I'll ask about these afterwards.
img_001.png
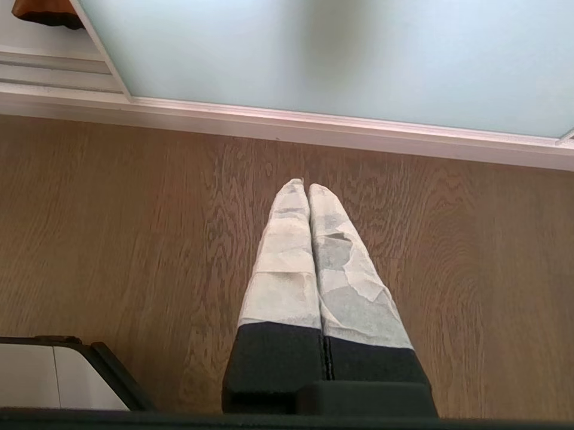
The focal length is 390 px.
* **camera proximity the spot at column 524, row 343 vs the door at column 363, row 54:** the door at column 363, row 54
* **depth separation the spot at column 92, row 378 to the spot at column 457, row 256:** 35.8 centimeters
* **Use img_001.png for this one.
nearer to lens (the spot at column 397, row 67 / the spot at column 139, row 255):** the spot at column 397, row 67
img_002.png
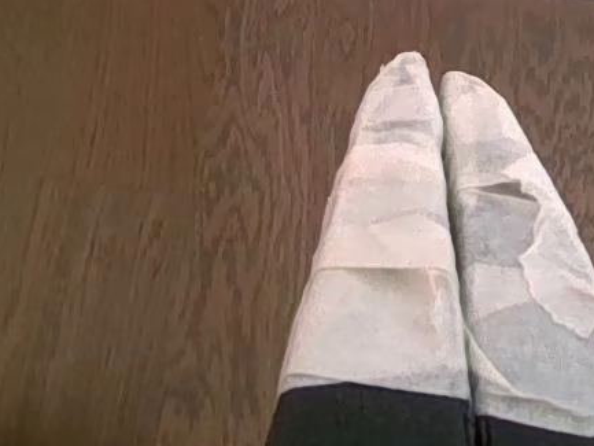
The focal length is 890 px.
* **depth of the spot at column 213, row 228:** 77.0 centimeters
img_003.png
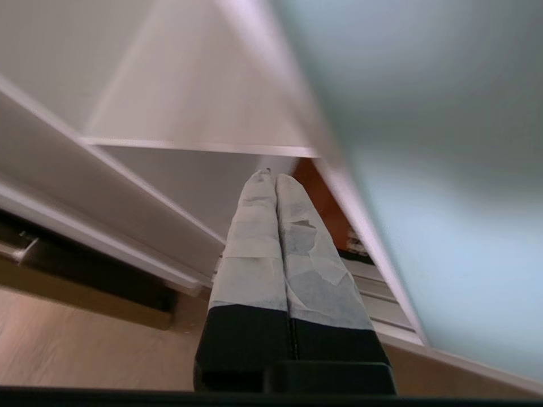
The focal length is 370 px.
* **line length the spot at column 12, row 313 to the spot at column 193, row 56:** 124.9 centimeters
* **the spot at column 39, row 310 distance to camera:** 117.1 centimeters
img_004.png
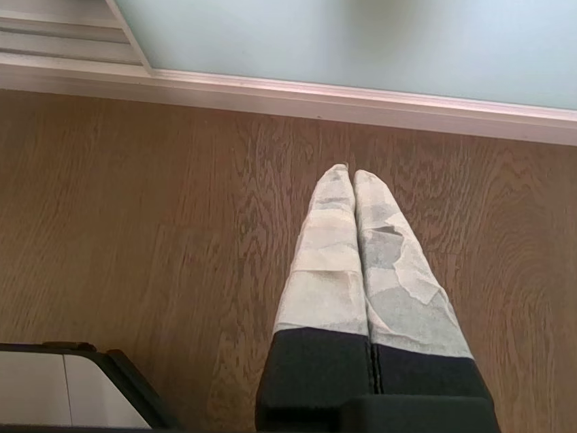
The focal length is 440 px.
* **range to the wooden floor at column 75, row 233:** 77.8 centimeters
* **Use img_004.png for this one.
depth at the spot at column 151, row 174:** 80.8 centimeters
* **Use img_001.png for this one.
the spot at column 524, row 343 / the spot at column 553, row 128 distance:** 41.6 centimeters
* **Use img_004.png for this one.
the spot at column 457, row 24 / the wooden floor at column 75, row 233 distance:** 69.6 centimeters
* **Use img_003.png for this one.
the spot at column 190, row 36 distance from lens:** 52.0 centimeters
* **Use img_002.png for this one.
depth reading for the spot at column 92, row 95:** 79.9 centimeters
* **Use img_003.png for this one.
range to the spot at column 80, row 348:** 103.7 centimeters
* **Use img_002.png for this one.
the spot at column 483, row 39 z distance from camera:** 80.0 centimeters
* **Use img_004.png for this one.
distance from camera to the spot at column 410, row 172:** 79.9 centimeters
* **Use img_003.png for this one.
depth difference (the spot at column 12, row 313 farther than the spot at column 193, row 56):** 72.4 centimeters
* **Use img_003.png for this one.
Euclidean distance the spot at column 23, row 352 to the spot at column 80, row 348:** 25.9 centimeters
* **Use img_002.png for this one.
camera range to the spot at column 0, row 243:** 77.1 centimeters
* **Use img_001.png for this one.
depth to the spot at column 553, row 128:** 73.7 centimeters
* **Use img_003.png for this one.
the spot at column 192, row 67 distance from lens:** 47.9 centimeters
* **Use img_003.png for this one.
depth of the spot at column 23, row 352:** 111.4 centimeters
